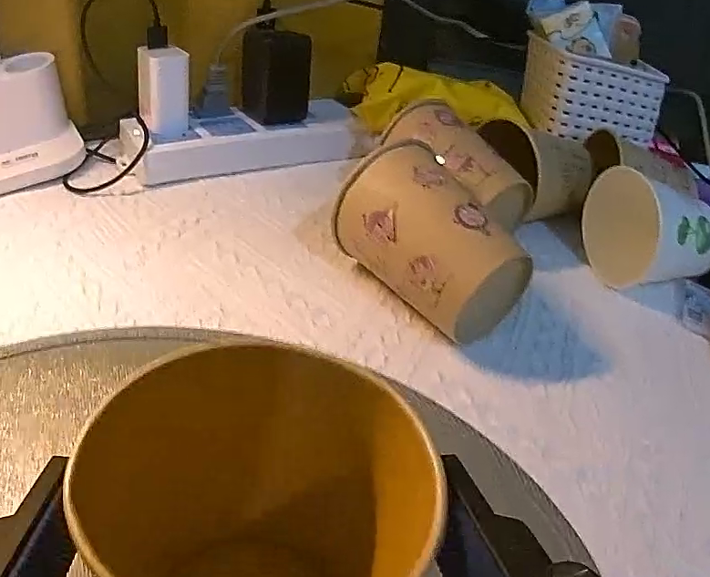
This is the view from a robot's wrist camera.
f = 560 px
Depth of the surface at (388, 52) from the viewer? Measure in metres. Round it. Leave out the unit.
0.45
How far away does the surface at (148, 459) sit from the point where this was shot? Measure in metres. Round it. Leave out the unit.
0.12
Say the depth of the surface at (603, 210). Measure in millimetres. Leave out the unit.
331
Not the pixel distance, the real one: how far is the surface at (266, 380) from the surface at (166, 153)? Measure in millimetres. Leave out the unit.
274
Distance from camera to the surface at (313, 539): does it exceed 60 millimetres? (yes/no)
Yes
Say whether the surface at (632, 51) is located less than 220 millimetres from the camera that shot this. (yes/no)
No
